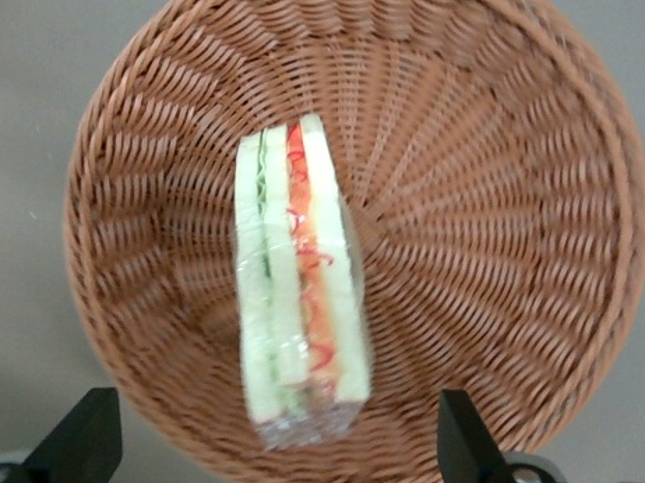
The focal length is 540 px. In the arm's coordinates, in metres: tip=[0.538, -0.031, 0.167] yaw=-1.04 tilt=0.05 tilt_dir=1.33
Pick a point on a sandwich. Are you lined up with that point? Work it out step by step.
Sandwich: pixel (299, 275)
Going straight down, the gripper lands at: (296, 341)
Offset right in the image ≈ -0.001 m
Offset up in the image ≈ 0.022 m
Image right, in the arm's axes = (cos(yaw), sin(yaw)) = (cos(-1.04), sin(-1.04)) = (0.506, -0.862)
Image up, in the arm's axes = (-sin(yaw), cos(yaw)) = (0.862, 0.506)
Move = offset right * image right + offset up * image up = -0.001 * (0.506, -0.862) + 0.022 * (0.862, 0.506) = (0.018, 0.012) m
New position = tip + move = (0.538, -0.031) + (0.018, 0.012) = (0.556, -0.019) m
Distance to move = sqrt(0.018^2 + 0.012^2) = 0.022 m
Lined up (within 0.02 m)? 0.022 >= 0.02, so no
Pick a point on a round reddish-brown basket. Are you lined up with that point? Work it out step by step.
Round reddish-brown basket: pixel (501, 162)
Going straight down, the gripper lands at: (296, 341)
Offset right in the image ≈ 0.106 m
Offset up in the image ≈ 0.069 m
Image right, in the arm's axes = (cos(yaw), sin(yaw)) = (cos(-1.04), sin(-1.04)) = (0.506, -0.862)
Image up, in the arm's axes = (-sin(yaw), cos(yaw)) = (0.862, 0.506)
Move = offset right * image right + offset up * image up = 0.106 * (0.506, -0.862) + 0.069 * (0.862, 0.506) = (0.113, -0.056) m
New position = tip + move = (0.538, -0.031) + (0.113, -0.056) = (0.651, -0.087) m
Distance to move = sqrt(0.113^2 + (-0.056)^2) = 0.126 m
Lined up (within 0.02 m)? 0.126 >= 0.02, so no
